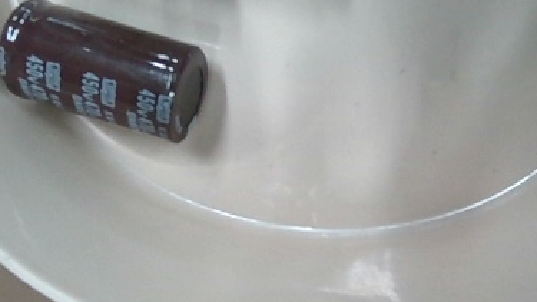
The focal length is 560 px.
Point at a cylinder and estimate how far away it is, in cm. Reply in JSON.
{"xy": [78, 62], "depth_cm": 16.1}
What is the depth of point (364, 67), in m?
0.18
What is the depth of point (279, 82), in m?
0.19
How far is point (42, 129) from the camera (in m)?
0.17
